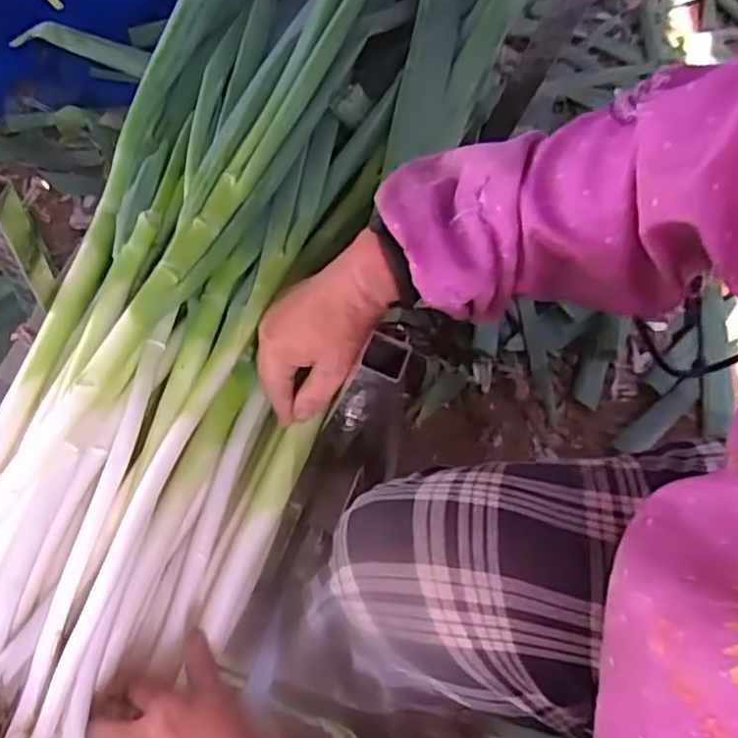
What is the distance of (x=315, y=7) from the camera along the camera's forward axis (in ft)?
1.797

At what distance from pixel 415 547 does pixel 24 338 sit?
0.443m

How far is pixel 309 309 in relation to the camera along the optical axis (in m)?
0.445

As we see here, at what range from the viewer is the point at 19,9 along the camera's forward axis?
2.944 ft

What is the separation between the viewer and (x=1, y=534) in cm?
42.2

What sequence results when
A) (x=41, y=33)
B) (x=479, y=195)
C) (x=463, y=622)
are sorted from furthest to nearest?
(x=41, y=33) > (x=479, y=195) > (x=463, y=622)

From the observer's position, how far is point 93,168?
0.899 m

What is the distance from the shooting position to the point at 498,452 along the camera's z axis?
0.863 metres

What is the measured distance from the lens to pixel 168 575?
0.506 m

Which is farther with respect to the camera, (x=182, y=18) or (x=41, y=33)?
(x=41, y=33)

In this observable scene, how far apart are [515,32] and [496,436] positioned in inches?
17.69

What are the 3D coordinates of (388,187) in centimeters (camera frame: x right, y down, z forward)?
(0.5, -11.1, 41.9)

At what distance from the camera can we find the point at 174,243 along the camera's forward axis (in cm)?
46.4

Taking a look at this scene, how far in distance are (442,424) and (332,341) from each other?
441mm

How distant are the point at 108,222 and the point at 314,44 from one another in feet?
0.733

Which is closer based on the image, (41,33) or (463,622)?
(463,622)

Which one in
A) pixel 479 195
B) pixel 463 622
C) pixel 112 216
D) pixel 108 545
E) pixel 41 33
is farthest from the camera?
pixel 41 33

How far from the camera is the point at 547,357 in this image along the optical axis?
934 mm

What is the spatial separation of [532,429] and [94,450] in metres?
0.587

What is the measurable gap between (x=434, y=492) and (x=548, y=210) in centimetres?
17.4

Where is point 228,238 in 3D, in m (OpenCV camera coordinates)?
(-0.112, -0.099, 0.490)

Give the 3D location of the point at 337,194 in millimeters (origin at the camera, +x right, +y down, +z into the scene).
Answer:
(-34, -144, 553)

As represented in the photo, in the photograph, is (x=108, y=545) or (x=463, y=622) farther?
(x=108, y=545)
